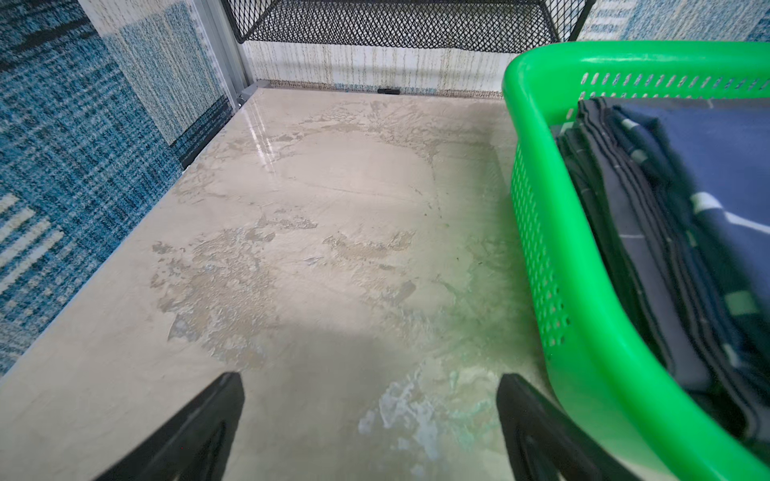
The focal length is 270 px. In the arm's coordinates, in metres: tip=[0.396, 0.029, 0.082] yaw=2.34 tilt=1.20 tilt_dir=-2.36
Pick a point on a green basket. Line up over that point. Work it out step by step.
Green basket: at (619, 393)
Going straight down, the gripper lands at: (377, 422)
Gap right in the image ≈ 0.066 m
Gap up in the image ≈ -0.008 m, ignoring height (the point only appears above the landing spot because of the viewpoint)
Image right, in the arm's axes = (cos(yaw), sin(yaw)) = (cos(2.34), sin(2.34)) = (-0.696, 0.718)
Image up, in the arm's axes = (-sin(yaw), cos(yaw)) = (-0.718, -0.696)
Move = gap right × image right + gap up × image up = 0.066 × (-0.696, 0.718) + (-0.008) × (-0.718, -0.696) = (-0.040, 0.053) m
Goal = tip + move = (0.396, 0.029) + (-0.040, 0.053) = (0.356, 0.082) m
Distance to move = √((-0.040)² + 0.053²) = 0.066 m
Lined up already (within 0.02 m)? 0.066 ≥ 0.02, so no
